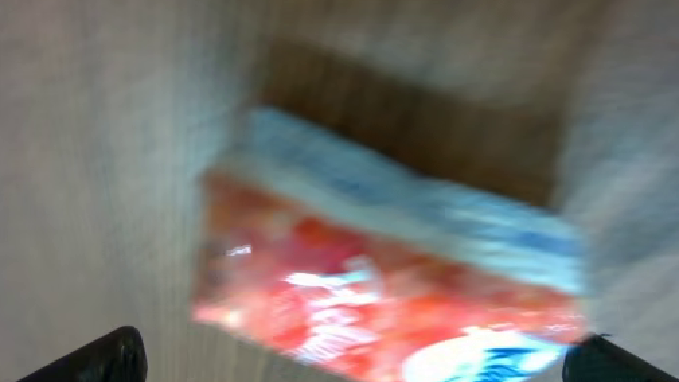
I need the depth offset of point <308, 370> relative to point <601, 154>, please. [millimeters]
78 mm
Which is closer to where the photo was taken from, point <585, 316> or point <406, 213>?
point <406, 213>
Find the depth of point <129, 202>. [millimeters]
126 mm
